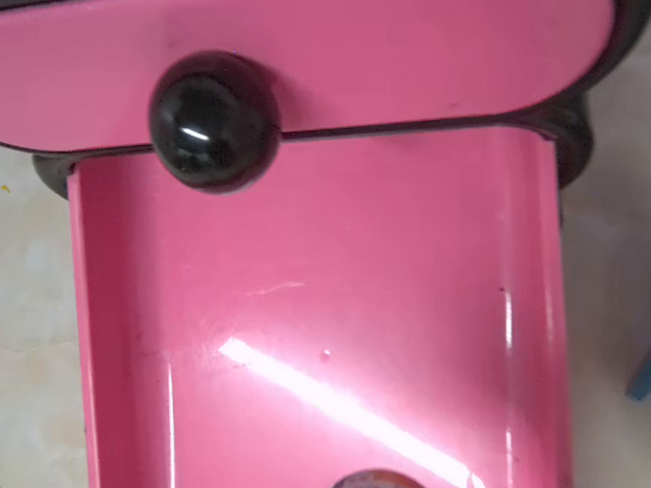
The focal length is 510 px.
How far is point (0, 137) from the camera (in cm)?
15.3
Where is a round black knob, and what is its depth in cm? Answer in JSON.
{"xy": [213, 106], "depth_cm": 11.3}
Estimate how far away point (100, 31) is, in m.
0.115
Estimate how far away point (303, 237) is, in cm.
19.7
